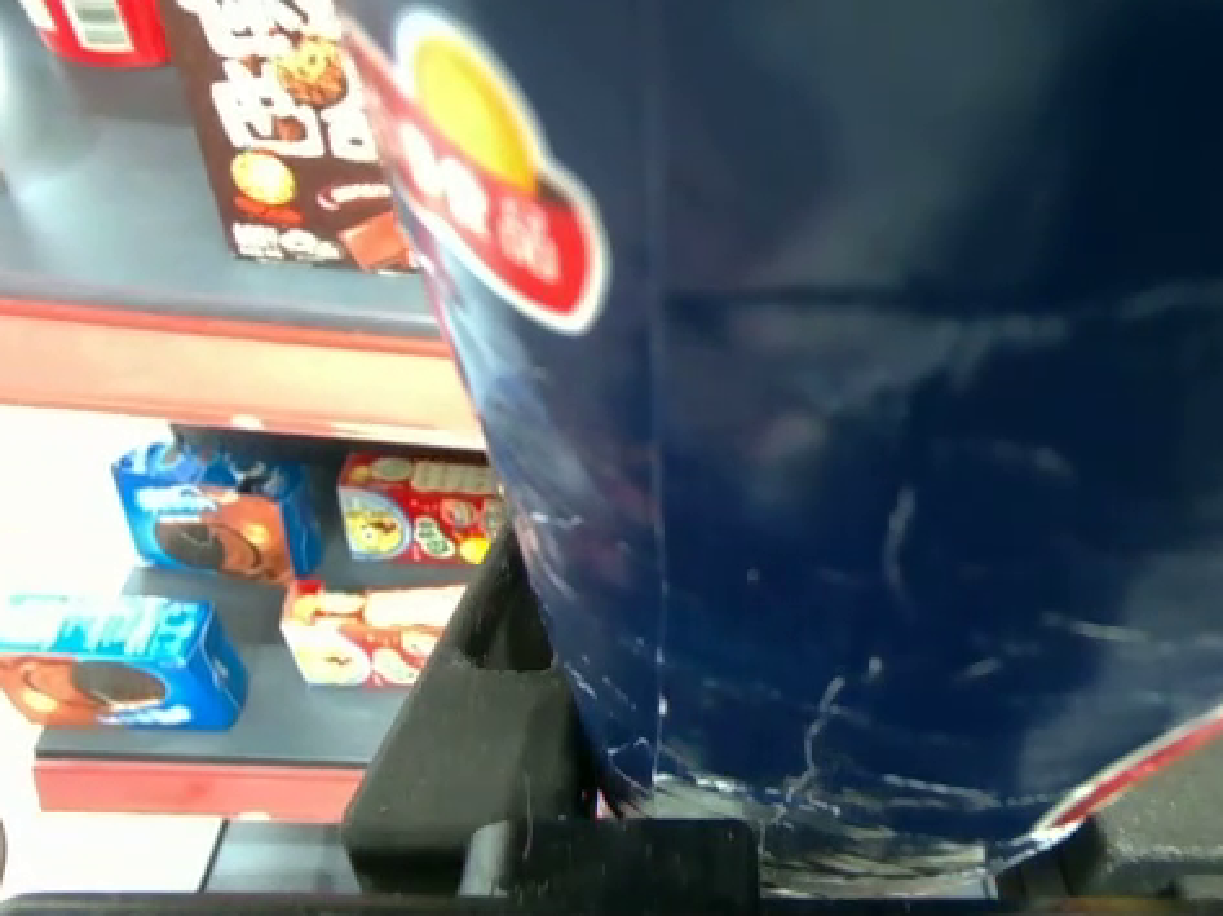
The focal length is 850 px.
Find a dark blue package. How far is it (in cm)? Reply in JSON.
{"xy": [218, 505], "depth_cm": 63.7}
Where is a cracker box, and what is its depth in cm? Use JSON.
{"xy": [115, 658], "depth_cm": 53.2}
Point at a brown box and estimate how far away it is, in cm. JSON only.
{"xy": [303, 200], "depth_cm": 31.4}
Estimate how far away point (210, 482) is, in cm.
63.3
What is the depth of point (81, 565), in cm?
67.5
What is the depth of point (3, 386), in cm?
31.0
